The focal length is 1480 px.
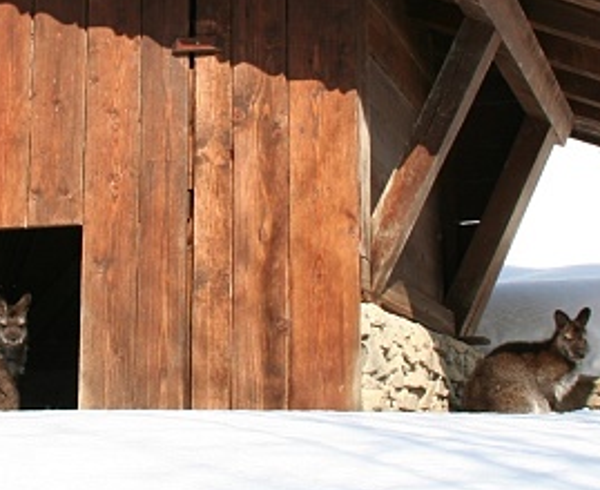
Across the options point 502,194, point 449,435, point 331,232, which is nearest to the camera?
point 449,435

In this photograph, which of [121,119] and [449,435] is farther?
[121,119]

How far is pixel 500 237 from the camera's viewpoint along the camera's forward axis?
10023mm

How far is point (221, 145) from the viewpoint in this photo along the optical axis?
812 centimetres

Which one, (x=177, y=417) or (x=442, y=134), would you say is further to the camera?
(x=442, y=134)

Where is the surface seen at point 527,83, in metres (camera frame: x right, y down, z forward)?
(1.31, -0.94, 8.66)

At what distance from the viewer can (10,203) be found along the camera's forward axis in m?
8.50

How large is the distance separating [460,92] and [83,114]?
7.07 feet

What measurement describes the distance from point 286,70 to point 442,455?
3926 mm

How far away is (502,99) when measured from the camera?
10.8 m

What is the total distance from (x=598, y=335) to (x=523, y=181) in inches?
80.5

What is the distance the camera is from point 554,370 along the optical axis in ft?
30.6

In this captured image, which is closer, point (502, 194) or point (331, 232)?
point (331, 232)

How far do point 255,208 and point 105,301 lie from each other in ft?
3.27

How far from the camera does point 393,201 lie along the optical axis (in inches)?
312

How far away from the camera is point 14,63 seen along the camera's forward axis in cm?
863

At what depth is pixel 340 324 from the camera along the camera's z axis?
25.4ft

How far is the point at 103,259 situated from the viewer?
8216mm

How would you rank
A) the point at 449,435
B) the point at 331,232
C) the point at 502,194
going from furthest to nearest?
1. the point at 502,194
2. the point at 331,232
3. the point at 449,435

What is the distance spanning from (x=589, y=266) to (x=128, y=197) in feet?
30.0

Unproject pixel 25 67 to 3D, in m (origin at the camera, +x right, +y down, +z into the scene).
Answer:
(-1.62, -1.04, 8.60)

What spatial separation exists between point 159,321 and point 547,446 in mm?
3599

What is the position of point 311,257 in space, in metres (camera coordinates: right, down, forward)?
(0.06, 0.06, 7.86)
